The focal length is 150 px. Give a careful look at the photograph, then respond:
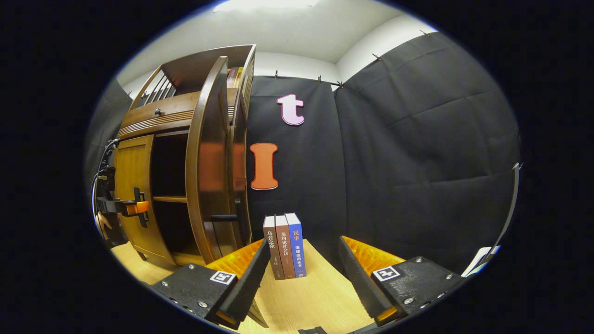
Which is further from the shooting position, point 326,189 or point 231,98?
point 326,189

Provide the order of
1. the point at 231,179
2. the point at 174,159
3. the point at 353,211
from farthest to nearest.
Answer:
the point at 353,211 > the point at 174,159 > the point at 231,179

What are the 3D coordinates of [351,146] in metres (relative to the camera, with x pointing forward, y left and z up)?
(1.002, -0.376, 0.195)

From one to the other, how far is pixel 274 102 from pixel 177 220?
110.7 cm

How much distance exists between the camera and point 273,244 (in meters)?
0.429

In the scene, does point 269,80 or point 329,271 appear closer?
point 329,271

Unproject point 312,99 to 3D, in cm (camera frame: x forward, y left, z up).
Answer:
(108.7, -11.2, 65.9)

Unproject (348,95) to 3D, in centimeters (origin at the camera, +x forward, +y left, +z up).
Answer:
(103.8, -41.7, 70.2)

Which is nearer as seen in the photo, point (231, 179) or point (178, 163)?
point (231, 179)

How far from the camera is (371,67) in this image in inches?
29.59

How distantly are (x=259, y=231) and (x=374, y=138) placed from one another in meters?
0.987

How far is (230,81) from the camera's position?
0.530 metres

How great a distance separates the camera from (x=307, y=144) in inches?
39.80

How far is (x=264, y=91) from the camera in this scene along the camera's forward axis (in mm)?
988

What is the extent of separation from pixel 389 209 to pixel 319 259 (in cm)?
46.4

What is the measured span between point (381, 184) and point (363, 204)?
0.195m

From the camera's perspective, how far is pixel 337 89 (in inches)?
46.22

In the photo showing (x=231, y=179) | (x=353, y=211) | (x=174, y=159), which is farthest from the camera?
(x=353, y=211)

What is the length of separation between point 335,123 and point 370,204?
710 millimetres

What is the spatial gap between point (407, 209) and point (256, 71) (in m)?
2.352

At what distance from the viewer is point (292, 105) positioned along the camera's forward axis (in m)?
1.026

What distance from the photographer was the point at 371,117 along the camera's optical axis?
2.701 feet

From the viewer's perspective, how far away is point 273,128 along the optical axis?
97.3 cm
